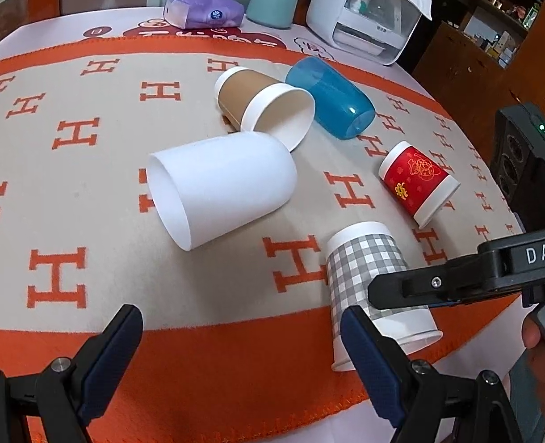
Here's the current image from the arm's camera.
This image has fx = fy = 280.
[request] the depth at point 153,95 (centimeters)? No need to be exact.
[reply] 26 cm
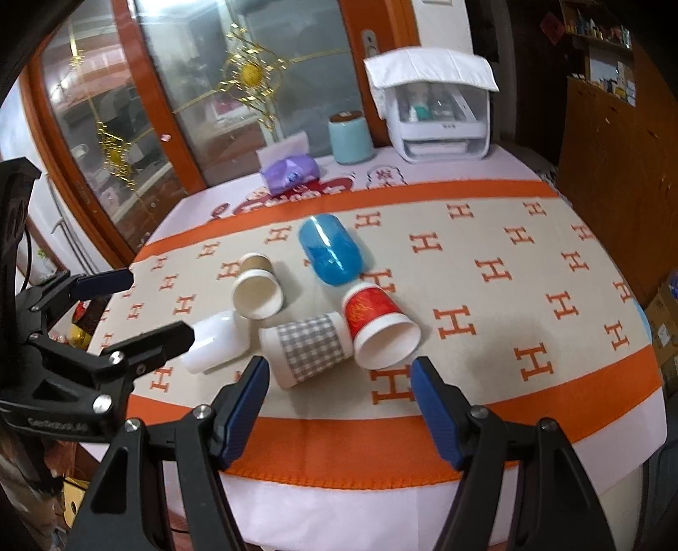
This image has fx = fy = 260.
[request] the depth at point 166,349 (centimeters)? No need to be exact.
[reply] 10 cm
